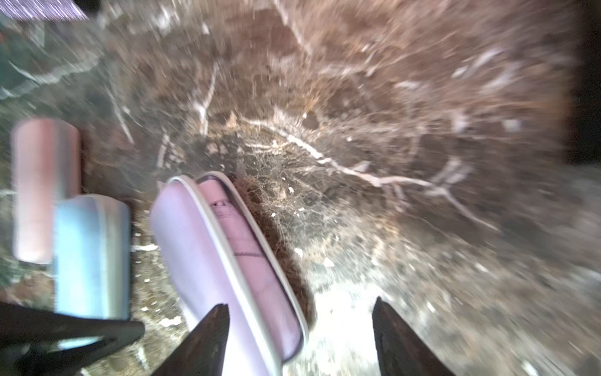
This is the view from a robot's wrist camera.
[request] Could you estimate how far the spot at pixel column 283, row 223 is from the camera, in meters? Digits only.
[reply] 0.203
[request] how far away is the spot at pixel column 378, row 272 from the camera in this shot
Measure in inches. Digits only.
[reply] 6.9
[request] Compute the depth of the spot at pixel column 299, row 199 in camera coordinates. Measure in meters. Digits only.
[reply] 0.197
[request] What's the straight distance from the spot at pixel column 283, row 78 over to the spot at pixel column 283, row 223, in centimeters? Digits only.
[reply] 13.0
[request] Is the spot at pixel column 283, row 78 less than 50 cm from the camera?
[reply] yes
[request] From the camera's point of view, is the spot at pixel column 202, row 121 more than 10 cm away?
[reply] yes
